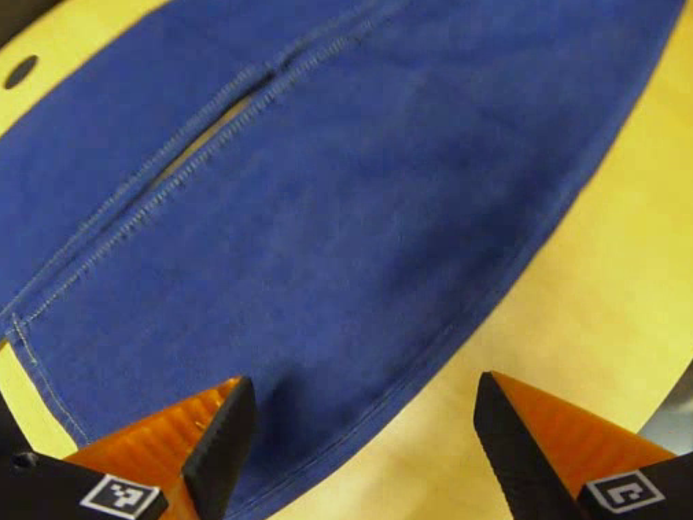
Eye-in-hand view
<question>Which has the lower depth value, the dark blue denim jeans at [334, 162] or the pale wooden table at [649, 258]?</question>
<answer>the pale wooden table</answer>
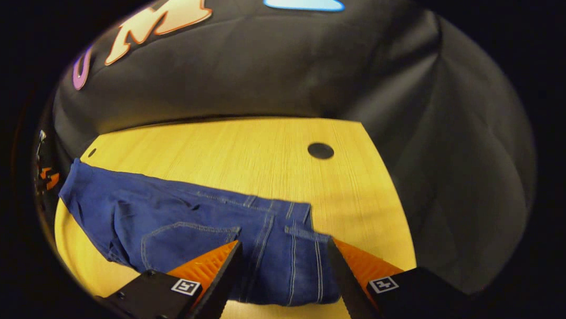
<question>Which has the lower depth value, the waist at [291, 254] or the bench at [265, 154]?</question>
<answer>the waist</answer>
